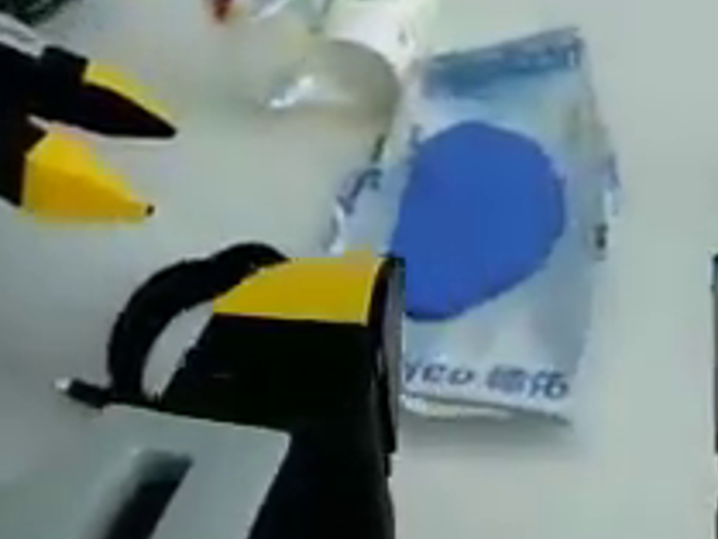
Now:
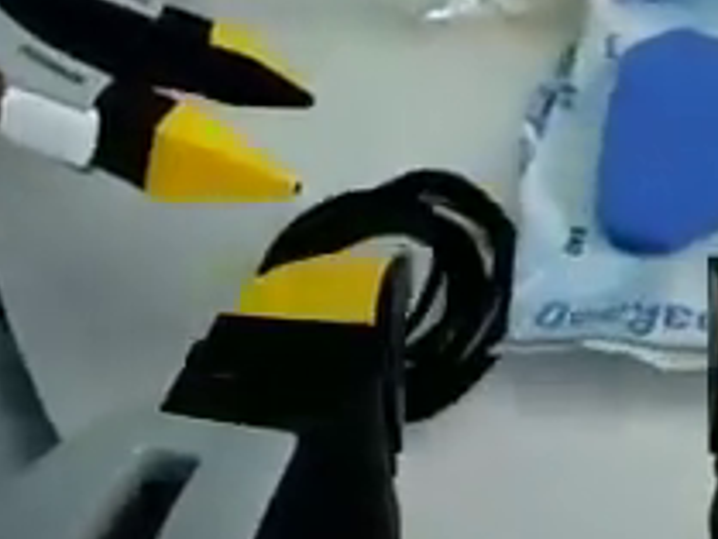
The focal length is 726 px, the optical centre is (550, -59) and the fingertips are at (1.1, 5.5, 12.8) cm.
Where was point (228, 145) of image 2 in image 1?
[93, 171]
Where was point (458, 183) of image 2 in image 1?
[275, 256]
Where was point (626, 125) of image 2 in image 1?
[419, 207]
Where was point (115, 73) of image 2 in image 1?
out of view
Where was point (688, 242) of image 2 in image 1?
[462, 309]
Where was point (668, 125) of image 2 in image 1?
[454, 207]
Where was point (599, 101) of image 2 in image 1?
[398, 185]
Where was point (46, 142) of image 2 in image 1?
out of view
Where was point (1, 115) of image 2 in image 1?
out of view
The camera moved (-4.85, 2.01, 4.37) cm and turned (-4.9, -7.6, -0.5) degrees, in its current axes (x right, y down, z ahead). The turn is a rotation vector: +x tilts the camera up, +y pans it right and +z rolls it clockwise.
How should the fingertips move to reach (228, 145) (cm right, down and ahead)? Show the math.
In image 1: (93, 171)
Lens distortion: too large to triangulate
Depth ≈ 20.1 cm
Right of the camera ≈ -9.9 cm
Down from the camera ≈ 6.3 cm
Offset = (right, down, depth) - fingertips = (-9.9, 6.3, 20.1) - (1.1, 5.5, 12.8) = (-11.0, 0.8, 7.3) cm
Between the fingers? no
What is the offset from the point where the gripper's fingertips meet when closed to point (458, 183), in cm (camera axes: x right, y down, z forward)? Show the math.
In image 1: (275, 256)
Lens distortion: too large to triangulate
Depth ≈ 27.0 cm
Right of the camera ≈ -3.6 cm
Down from the camera ≈ 9.4 cm
Offset = (right, down, depth) - fingertips = (-3.6, 9.4, 27.0) - (1.1, 5.5, 12.8) = (-4.7, 3.9, 14.2) cm
Between the fingers? no
